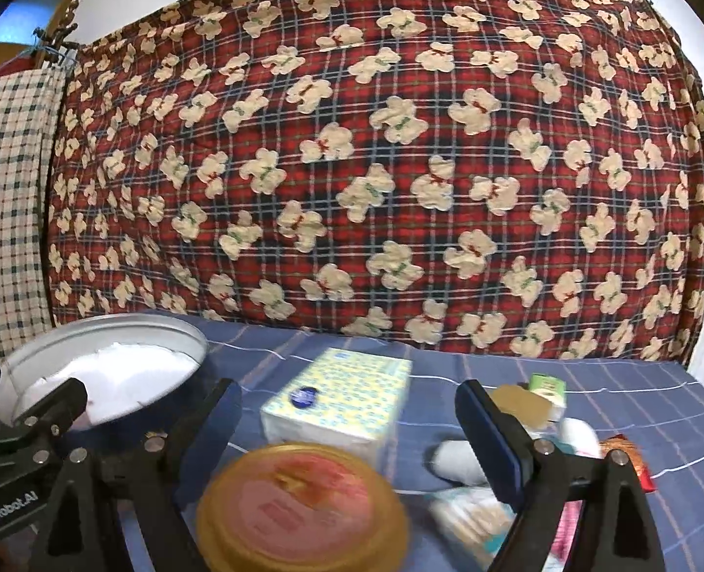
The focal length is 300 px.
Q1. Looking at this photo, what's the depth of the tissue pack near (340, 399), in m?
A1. 0.221

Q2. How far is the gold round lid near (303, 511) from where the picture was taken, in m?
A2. 0.118

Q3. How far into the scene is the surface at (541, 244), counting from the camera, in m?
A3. 0.387

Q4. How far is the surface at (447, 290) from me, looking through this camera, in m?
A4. 0.425

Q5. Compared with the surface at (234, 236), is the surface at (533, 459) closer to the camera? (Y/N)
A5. Y

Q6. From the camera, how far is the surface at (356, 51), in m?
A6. 0.367

